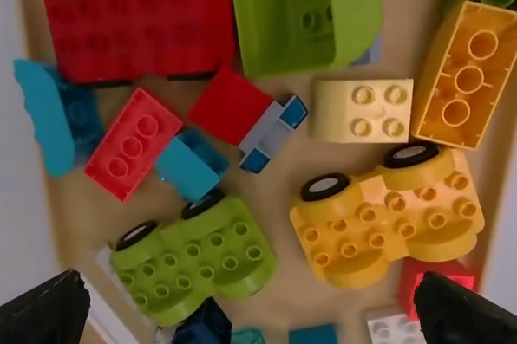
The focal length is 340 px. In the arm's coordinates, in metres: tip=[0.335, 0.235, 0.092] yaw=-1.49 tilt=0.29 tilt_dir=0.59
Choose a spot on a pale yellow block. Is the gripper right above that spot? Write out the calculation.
Pale yellow block: pixel (362, 112)
Spot straight below the gripper: (275, 186)
Error right in the picture ≈ 0.045 m
Error up in the picture ≈ 0.046 m
Picture right, in the arm's axes = (cos(yaw), sin(yaw)) = (cos(-1.49), sin(-1.49)) = (0.081, -0.997)
Picture up, in the arm's axes = (-sin(yaw), cos(yaw)) = (0.997, 0.081)
Move = error right · picture right + error up · picture up = 0.045 · (0.081, -0.997) + 0.046 · (0.997, 0.081) = (0.050, -0.041) m
Goal = tip + move = (0.335, 0.235) + (0.050, -0.041) = (0.385, 0.194) m
Length of the move = √(0.050² + (-0.041)²) = 0.065 m
Lined up (within 0.02 m)? 0.065 ≥ 0.02, so no
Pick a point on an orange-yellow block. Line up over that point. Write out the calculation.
Orange-yellow block: pixel (467, 78)
Spot straight below the gripper: (275, 186)
Error right in the picture ≈ 0.093 m
Error up in the picture ≈ 0.063 m
Picture right, in the arm's axes = (cos(yaw), sin(yaw)) = (cos(-1.49), sin(-1.49)) = (0.081, -0.997)
Picture up, in the arm's axes = (-sin(yaw), cos(yaw)) = (0.997, 0.081)
Move = error right · picture right + error up · picture up = 0.093 · (0.081, -0.997) + 0.063 · (0.997, 0.081) = (0.070, -0.088) m
Goal = tip + move = (0.335, 0.235) + (0.070, -0.088) = (0.405, 0.147) m
Length of the move = √(0.070² + (-0.088)²) = 0.112 m
Lined up before the move (within 0.02 m)? 0.112 ≥ 0.02, so no
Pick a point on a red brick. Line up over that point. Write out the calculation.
Red brick: pixel (134, 144)
Spot straight below the gripper: (275, 186)
Error right in the picture ≈ -0.081 m
Error up in the picture ≈ 0.027 m
Picture right, in the arm's axes = (cos(yaw), sin(yaw)) = (cos(-1.49), sin(-1.49)) = (0.081, -0.997)
Picture up, in the arm's axes = (-sin(yaw), cos(yaw)) = (0.997, 0.081)
Move = error right · picture right + error up · picture up = -0.081 · (0.081, -0.997) + 0.027 · (0.997, 0.081) = (0.020, 0.083) m
Goal = tip + move = (0.335, 0.235) + (0.020, 0.083) = (0.355, 0.318) m
Length of the move = √(0.020² + 0.083²) = 0.085 m
Lined up before the move (within 0.02 m)? 0.085 ≥ 0.02, so no
